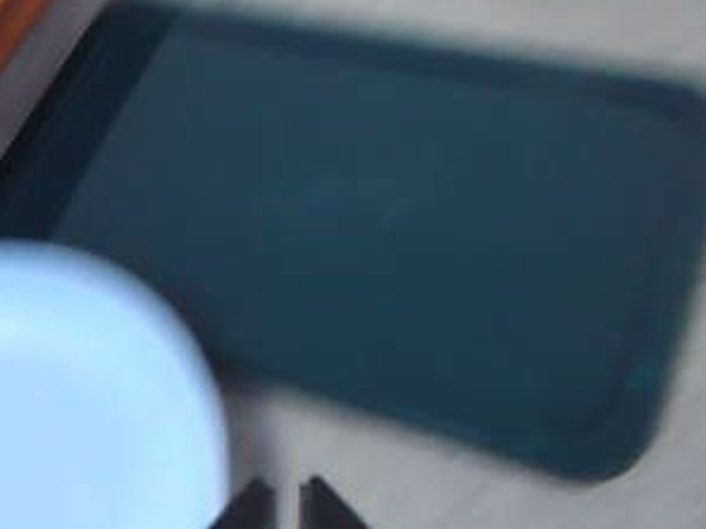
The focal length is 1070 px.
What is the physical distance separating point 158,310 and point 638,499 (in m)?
0.174

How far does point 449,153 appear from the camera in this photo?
1.331 feet

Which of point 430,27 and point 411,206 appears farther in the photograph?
point 430,27

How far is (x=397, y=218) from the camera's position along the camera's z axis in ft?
1.291

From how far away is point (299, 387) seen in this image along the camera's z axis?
1.189ft

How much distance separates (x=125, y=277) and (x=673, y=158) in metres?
0.203

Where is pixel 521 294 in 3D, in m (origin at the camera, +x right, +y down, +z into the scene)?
(0.057, 0.010, 0.369)

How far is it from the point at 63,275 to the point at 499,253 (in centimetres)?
15.4

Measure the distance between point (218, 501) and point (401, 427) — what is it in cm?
6.3

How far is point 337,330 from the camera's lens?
371 millimetres

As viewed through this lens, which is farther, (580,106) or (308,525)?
(580,106)

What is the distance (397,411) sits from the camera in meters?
0.352

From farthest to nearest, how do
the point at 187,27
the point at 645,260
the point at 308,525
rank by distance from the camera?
the point at 187,27 > the point at 645,260 > the point at 308,525

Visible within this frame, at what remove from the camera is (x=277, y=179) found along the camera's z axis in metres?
0.411

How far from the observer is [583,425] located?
34.0cm

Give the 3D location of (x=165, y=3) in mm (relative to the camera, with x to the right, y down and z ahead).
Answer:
(-83, -117, 474)

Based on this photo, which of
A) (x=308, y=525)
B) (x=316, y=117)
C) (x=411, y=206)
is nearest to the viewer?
(x=308, y=525)

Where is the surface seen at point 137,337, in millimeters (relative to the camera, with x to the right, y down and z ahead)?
(-73, 25, 361)

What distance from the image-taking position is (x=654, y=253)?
0.370 meters

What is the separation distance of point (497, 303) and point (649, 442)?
0.218 ft

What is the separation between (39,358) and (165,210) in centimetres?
7.4

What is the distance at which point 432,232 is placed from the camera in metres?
0.388
